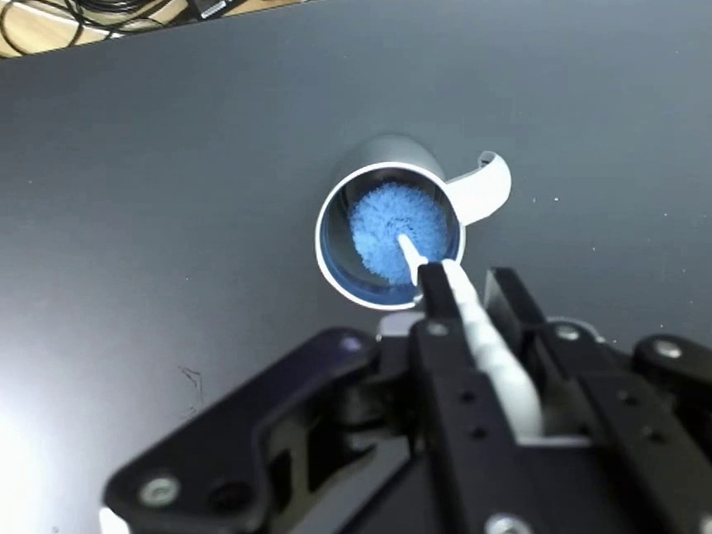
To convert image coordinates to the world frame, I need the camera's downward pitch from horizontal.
74 degrees
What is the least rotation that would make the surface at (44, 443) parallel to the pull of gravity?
90 degrees
